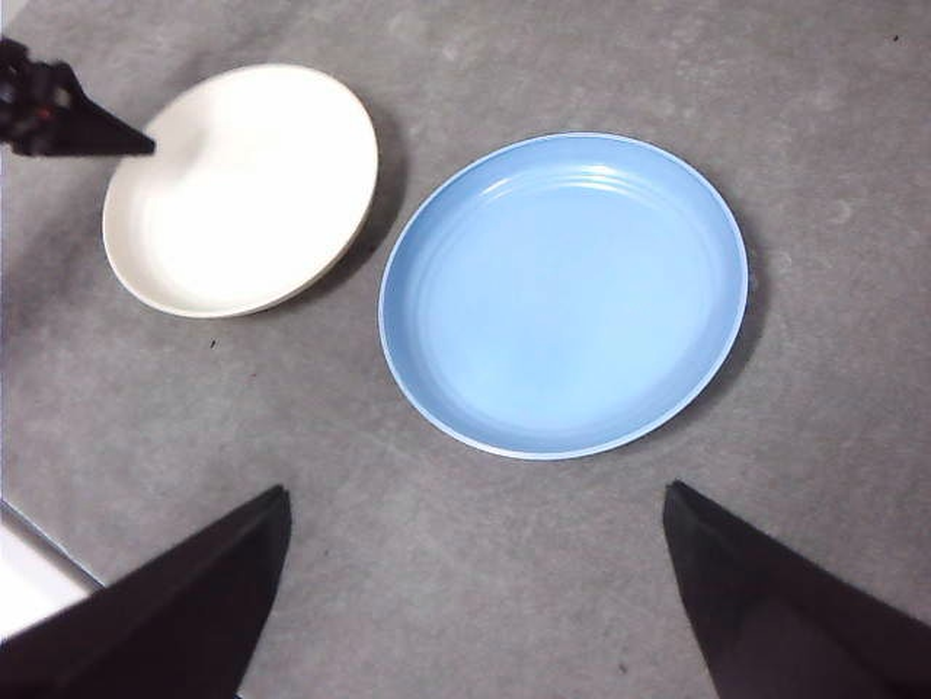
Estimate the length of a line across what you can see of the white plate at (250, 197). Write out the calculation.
Physical span: about 19.9 cm
Opposite edges: (138, 296), (347, 87)
Apparent span = sqrt((347 - 138)^2 + (296 - 87)^2) = 296 px
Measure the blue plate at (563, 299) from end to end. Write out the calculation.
Physical span: about 19.7 cm
Opposite edges: (380, 296), (745, 296)
Apparent span = 745 - 380 = 365 px
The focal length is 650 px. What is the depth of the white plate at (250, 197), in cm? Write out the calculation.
Depth = focal length * physical span / apparent span = 650 * 19.9 / 296 = 43.7 cm
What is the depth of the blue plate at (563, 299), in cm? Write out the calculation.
Depth = focal length * physical span / apparent span = 650 * 19.7 / 365 = 35.1 cm
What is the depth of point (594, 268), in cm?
37.5
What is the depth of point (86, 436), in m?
0.431
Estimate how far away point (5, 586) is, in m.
0.398
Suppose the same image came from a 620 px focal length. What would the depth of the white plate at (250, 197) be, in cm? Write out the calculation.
Depth = focal length * physical span / apparent span = 620 * 19.9 / 296 = 41.7 cm
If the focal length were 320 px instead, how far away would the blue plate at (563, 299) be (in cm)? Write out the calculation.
Depth = focal length * physical span / apparent span = 320 * 19.7 / 365 = 17.3 cm
